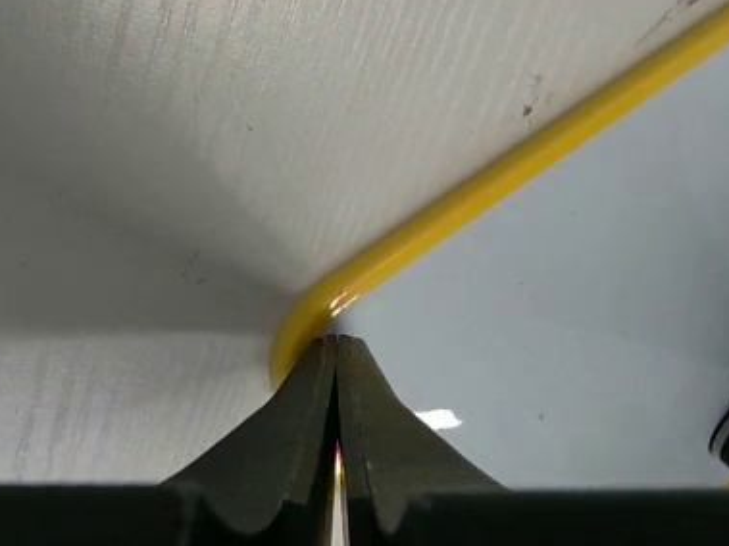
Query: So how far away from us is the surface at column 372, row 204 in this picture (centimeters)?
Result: 14.4 cm.
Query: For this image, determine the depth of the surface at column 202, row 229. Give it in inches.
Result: 5.0 in.
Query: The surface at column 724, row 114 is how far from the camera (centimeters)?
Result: 18.3 cm.
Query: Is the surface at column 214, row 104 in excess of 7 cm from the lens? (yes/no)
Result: Yes.
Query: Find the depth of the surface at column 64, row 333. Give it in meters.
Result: 0.124 m.
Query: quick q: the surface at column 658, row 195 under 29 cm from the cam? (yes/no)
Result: Yes.
